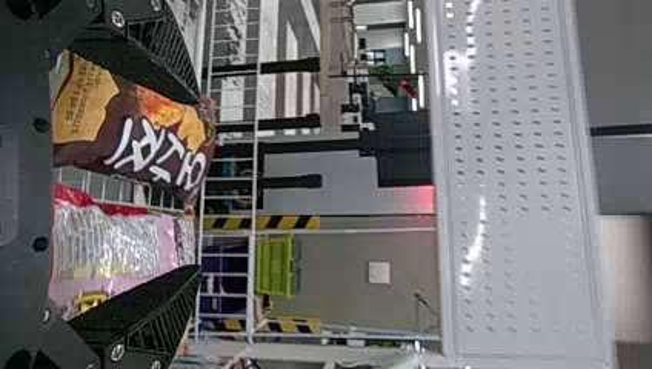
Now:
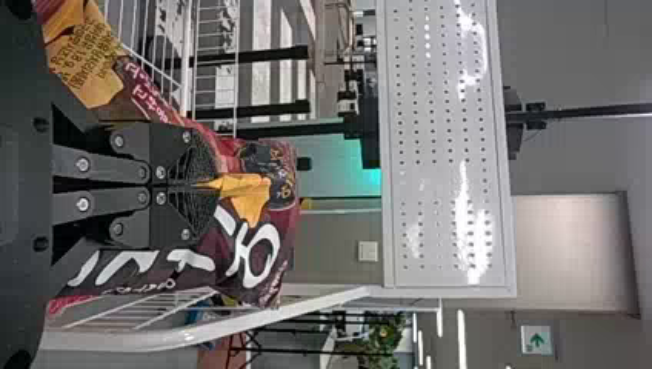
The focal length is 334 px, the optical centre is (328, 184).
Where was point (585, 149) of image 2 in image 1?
[607, 168]
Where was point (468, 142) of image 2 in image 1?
[543, 173]
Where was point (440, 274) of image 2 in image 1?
[515, 339]
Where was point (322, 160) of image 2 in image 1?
[334, 178]
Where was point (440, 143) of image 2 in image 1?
[509, 174]
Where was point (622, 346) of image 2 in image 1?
out of view
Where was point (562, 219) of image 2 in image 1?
hidden
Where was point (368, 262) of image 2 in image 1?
[380, 284]
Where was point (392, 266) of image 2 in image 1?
[453, 327]
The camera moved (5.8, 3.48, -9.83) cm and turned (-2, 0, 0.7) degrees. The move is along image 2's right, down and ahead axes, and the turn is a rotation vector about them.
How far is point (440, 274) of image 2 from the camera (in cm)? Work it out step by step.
Match in image 1: (515, 339)
Lens distortion: small
With the camera's turn undone = (515, 339) rotated by (2, 0, -0.7) degrees = (514, 323)
Disparity in x = 514 - 440 = 74 px
Pixels from centre = 514 - 328 = 186 px
Depth = (focal length · move right - pixels from centre · move ahead) / disparity = (334 · 5.8 - 186 · (-9.83)) / 74 = (1937.2 - (-1828.38)) / 74 = 3765.58 / 74 = 50.9 cm
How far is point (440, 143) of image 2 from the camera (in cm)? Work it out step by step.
Match in image 1: (509, 174)
Lens distortion: small
With the camera's turn undone = (509, 174) rotated by (2, 0, -0.7) degrees = (509, 160)
Disparity in x = 509 - 440 = 69 px
Pixels from centre = 509 - 328 = 181 px
Depth = (focal length · move right - pixels from centre · move ahead) / disparity = (334 · 5.8 - 181 · (-9.83)) / 69 = (1937.2 - (-1779.23)) / 69 = 3716.43 / 69 = 53.9 cm
